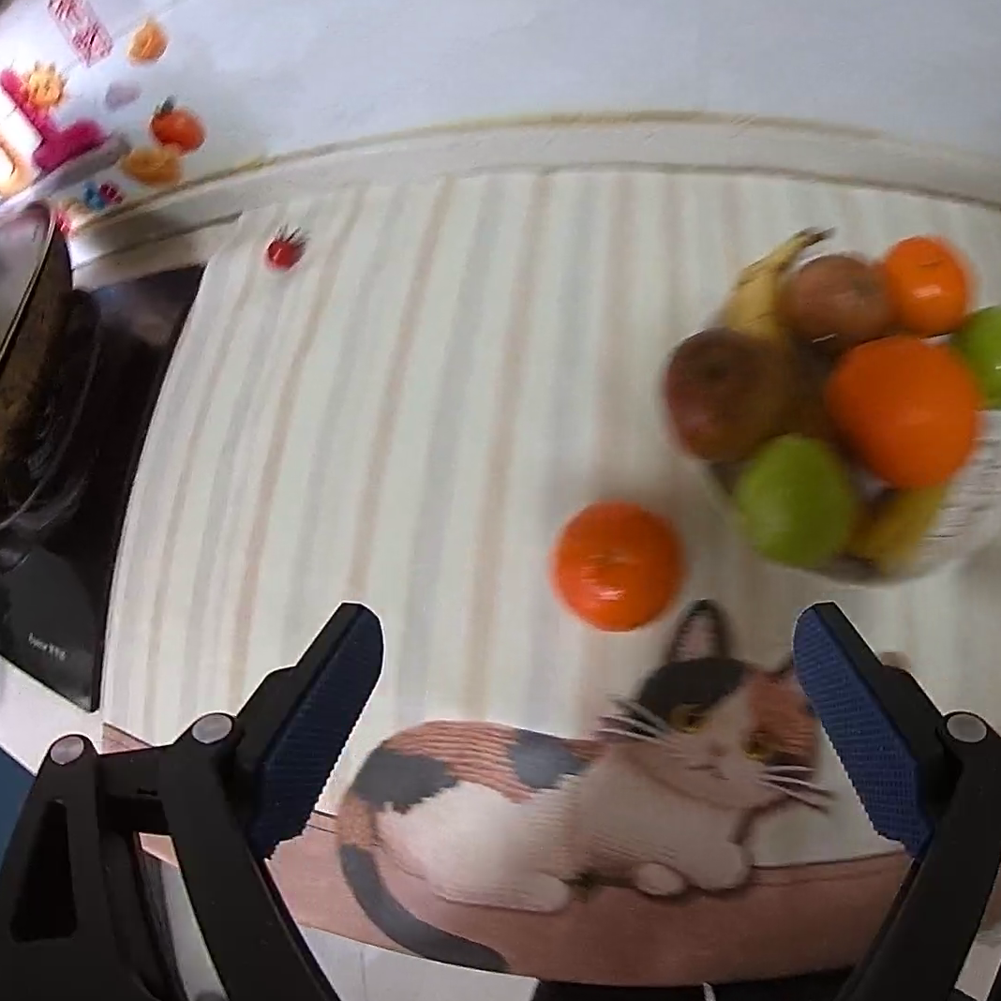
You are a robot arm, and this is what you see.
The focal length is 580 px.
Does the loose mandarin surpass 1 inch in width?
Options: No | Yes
Yes
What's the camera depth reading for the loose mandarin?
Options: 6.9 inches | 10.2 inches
10.2 inches
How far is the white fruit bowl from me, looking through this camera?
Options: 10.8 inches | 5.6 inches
10.8 inches
